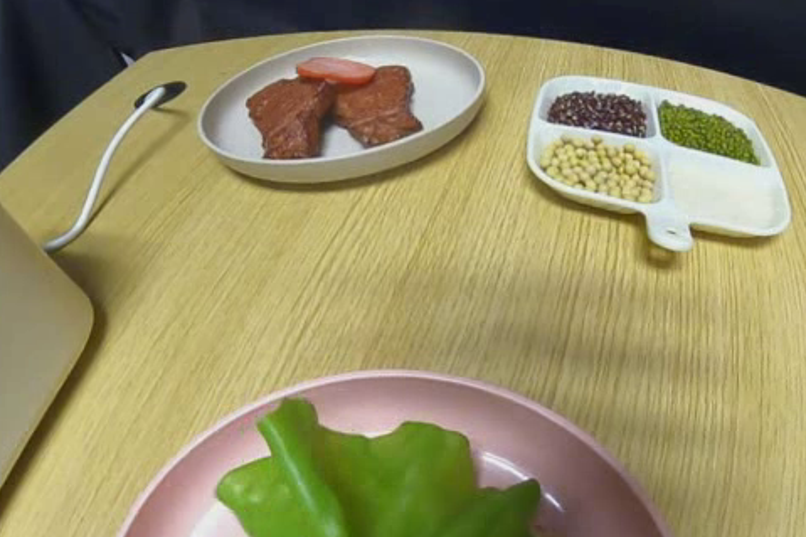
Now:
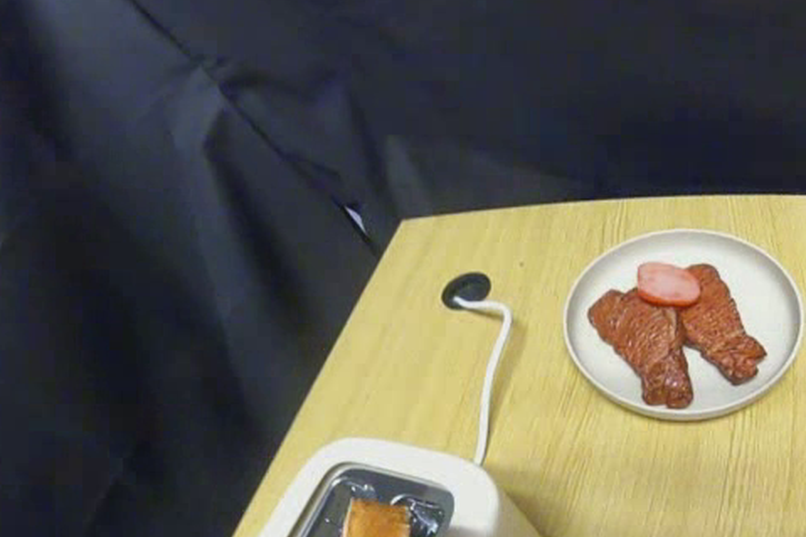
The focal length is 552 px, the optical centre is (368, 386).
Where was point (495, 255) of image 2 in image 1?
[205, 68]
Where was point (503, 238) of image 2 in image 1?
[223, 57]
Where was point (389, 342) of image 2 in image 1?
[73, 137]
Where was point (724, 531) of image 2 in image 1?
[302, 303]
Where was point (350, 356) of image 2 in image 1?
[34, 160]
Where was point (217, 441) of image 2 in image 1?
out of view
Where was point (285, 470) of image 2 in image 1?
out of view
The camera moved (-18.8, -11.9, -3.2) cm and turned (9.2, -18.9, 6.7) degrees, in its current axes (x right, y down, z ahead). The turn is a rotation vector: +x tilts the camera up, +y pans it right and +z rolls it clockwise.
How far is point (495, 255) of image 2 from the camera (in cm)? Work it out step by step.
Match in image 1: (205, 68)
Lens distortion: too large to triangulate
Estimated depth ≈ 61.4 cm
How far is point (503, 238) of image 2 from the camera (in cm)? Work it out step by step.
Match in image 1: (223, 57)
Lens distortion: too large to triangulate
Estimated depth ≈ 62.7 cm
